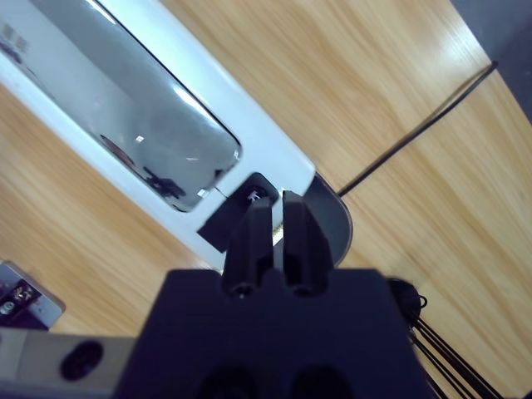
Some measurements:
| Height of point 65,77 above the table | 21.9 cm. |
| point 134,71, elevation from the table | 21.8 cm. |
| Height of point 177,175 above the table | 21.7 cm. |
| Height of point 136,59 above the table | 21.8 cm. |
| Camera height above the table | 35.1 cm. |
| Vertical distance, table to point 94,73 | 21.9 cm. |
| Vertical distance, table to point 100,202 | 0.0 cm. |
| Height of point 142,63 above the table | 21.7 cm. |
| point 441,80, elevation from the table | 0.0 cm. |
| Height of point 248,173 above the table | 21.7 cm. |
